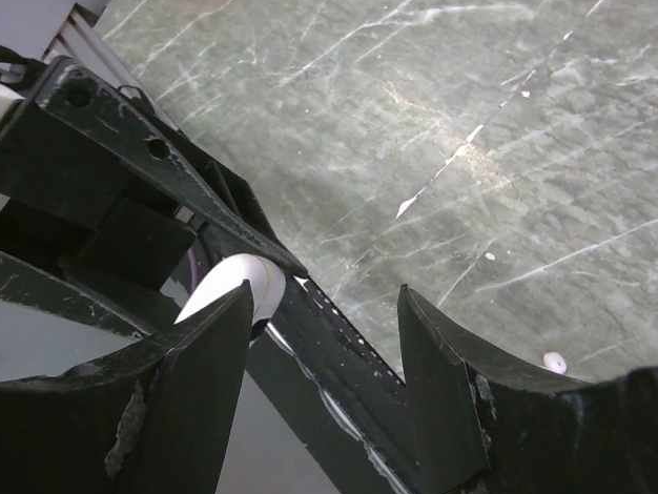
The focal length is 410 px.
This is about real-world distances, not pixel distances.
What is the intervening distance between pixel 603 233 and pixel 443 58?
0.679 ft

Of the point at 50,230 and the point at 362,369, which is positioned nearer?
the point at 50,230

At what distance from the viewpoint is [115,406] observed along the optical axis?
0.061 metres

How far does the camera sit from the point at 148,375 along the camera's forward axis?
0.242 ft

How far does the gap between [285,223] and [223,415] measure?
32.4 cm

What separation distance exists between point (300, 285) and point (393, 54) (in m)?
0.244

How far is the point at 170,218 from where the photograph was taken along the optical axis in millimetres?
222

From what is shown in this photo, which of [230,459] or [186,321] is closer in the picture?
[186,321]

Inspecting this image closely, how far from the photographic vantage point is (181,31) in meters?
0.508

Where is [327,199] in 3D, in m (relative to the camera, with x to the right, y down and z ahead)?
(-0.001, -0.048, 0.414)

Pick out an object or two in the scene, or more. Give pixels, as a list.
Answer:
- case [238,285]

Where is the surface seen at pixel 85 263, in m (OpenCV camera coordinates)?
(-0.118, 0.008, 0.201)

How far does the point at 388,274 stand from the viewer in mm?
384

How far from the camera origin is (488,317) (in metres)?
0.347

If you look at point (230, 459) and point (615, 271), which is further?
point (230, 459)

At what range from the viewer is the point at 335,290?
404 millimetres

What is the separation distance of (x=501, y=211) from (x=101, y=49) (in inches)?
21.93

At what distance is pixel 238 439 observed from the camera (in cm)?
43.2
